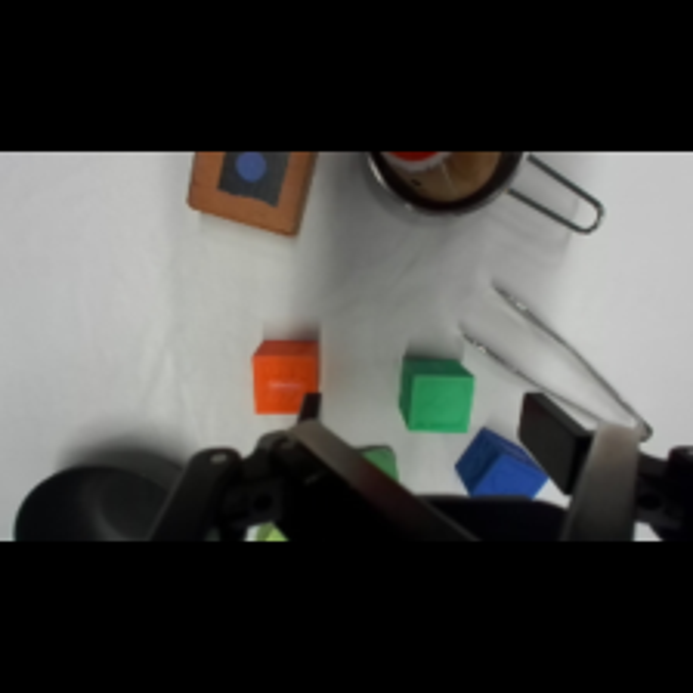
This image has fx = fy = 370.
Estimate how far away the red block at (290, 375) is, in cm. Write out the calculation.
Physical size ≈ 5.4 cm
Edges: (255, 375), (317, 375)
Apparent size = 317 - 255 = 62 px
Distance = focal length × physical size / apparent size = 370 × 5.4 / 62 = 32.2 cm
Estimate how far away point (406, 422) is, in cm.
35.2
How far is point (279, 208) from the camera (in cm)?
30.5
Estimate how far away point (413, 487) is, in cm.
42.5
